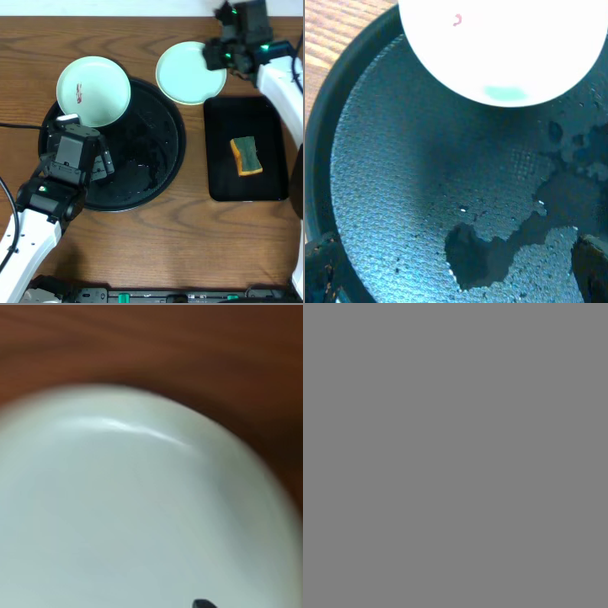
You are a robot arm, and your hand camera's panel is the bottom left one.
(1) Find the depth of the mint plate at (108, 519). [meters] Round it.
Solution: 0.24 m
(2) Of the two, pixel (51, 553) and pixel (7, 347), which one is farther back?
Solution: pixel (7, 347)
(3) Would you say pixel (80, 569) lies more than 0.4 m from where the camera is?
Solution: no
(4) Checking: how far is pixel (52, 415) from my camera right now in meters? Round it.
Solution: 0.25 m
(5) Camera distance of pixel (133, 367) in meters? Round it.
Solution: 0.26 m
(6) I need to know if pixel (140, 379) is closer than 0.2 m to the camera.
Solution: no
